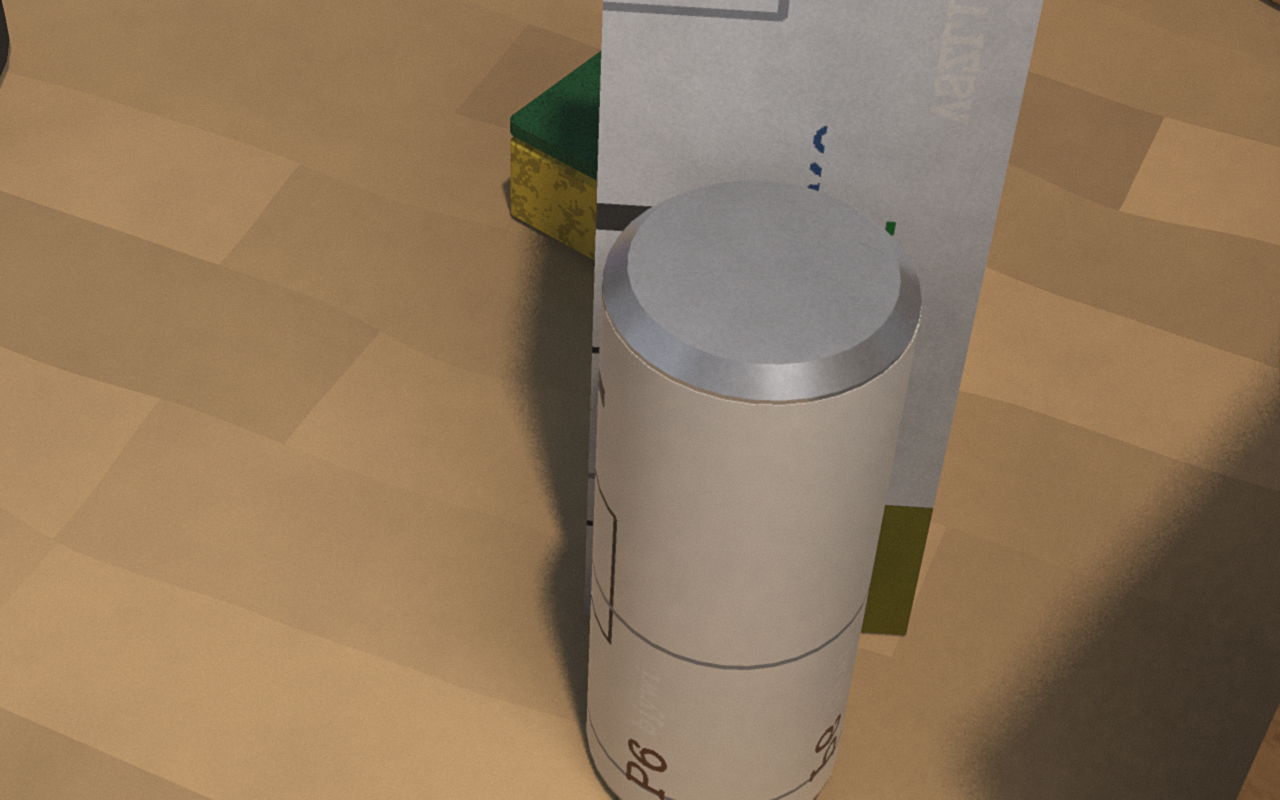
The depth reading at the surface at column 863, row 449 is 336 mm.
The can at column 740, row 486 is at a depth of 333 mm.
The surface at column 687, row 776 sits 395 mm from the camera.
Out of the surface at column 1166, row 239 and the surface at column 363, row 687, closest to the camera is the surface at column 363, row 687.
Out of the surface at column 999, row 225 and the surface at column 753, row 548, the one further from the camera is the surface at column 999, row 225.
